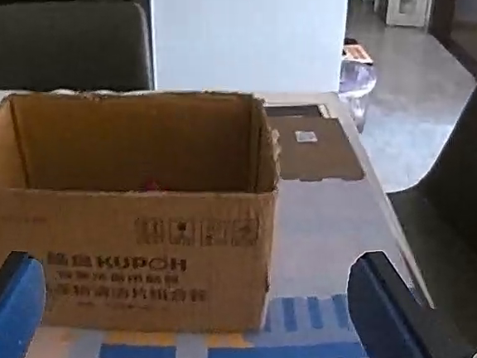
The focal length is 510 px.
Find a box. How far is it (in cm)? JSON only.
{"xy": [145, 200], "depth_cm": 32.7}
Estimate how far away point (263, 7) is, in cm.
151.2
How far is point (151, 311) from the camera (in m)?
0.383
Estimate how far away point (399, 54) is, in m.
3.067
